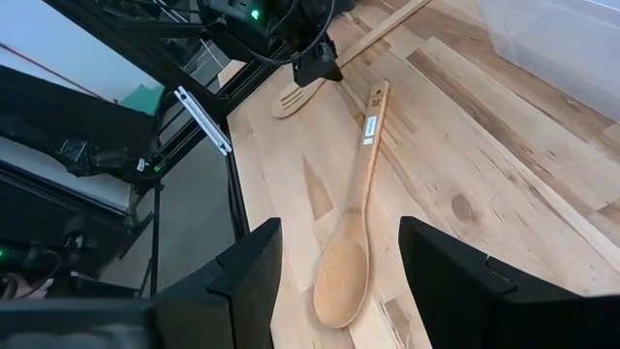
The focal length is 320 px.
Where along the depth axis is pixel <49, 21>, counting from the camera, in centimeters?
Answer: 281.8
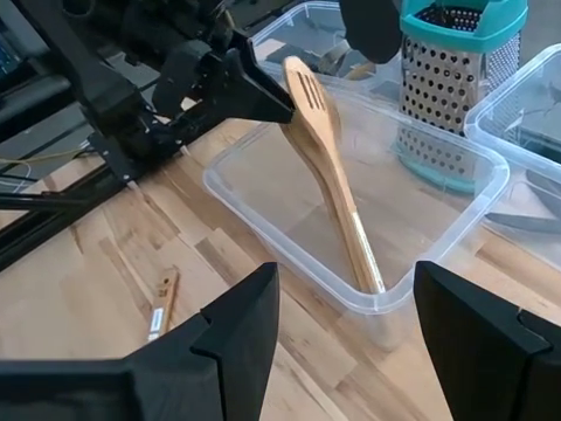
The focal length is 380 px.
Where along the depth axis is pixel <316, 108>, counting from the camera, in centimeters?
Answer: 41.2
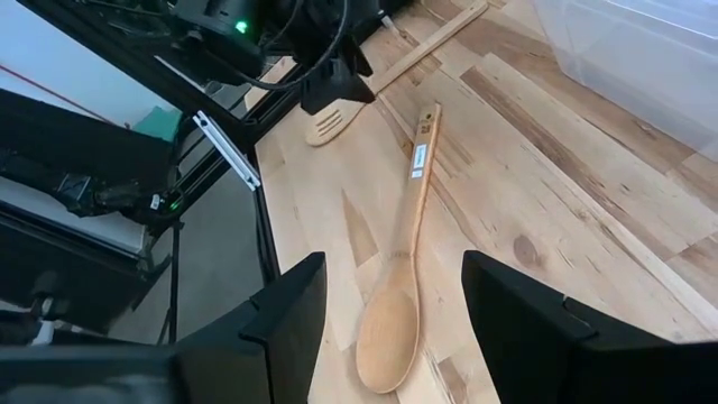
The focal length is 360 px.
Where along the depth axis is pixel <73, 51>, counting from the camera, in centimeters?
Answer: 292.6
